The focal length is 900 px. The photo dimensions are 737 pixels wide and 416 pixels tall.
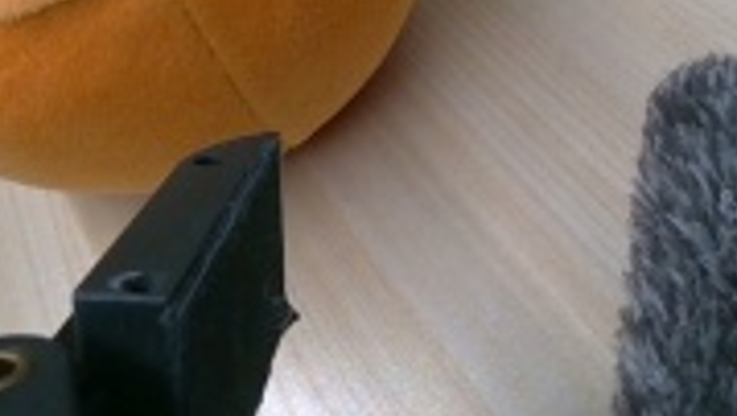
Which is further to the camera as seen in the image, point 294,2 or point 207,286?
point 294,2

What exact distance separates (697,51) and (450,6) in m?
0.057

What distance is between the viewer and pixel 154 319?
0.069 meters

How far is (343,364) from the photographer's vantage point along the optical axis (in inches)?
6.59

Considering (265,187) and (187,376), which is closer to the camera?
(187,376)

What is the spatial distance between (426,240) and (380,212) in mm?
12

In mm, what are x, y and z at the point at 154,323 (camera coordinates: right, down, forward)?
(-16, 8, 69)

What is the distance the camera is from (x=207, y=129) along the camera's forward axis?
0.147 metres

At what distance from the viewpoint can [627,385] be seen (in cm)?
12.2

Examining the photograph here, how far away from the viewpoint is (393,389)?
16.2cm

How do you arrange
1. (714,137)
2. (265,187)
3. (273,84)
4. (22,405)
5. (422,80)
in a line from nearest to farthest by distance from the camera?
(22,405), (265,187), (714,137), (273,84), (422,80)

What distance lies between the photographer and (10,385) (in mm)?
67

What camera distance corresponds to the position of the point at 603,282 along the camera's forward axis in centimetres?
15.6

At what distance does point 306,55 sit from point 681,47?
0.078 meters

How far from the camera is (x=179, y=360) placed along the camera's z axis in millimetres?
70

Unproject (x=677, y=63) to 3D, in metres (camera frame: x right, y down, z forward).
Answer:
(0.061, -0.028, 0.171)

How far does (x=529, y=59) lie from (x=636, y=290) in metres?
0.072

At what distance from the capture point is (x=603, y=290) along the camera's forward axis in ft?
0.512

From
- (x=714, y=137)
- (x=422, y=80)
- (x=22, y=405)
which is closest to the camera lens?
(x=22, y=405)

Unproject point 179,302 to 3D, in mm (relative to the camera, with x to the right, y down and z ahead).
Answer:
(-14, 7, 70)

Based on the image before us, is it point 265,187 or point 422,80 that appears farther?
point 422,80

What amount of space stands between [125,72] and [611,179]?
0.290ft
